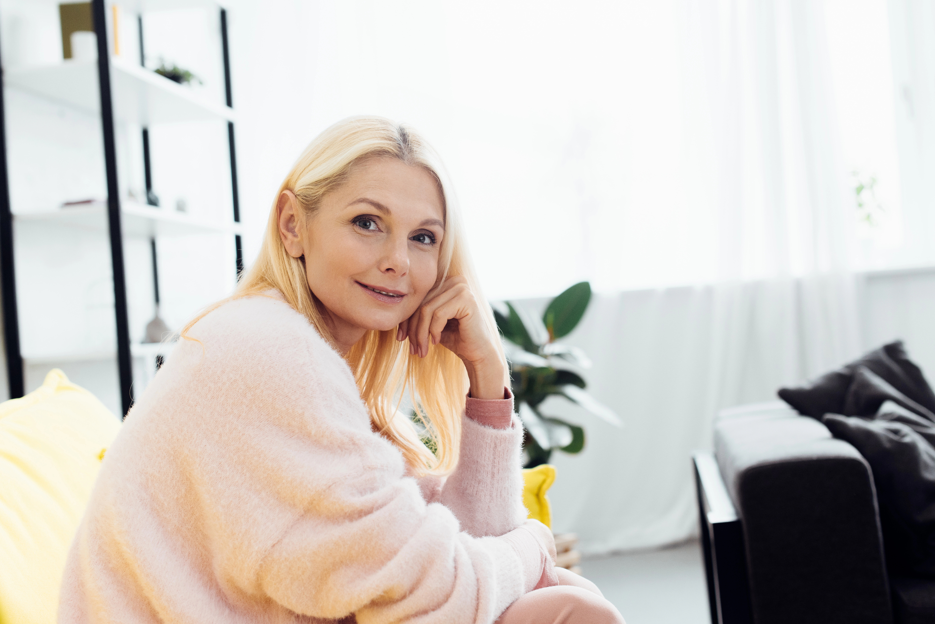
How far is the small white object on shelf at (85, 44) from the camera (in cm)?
191.0
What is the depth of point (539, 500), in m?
1.34
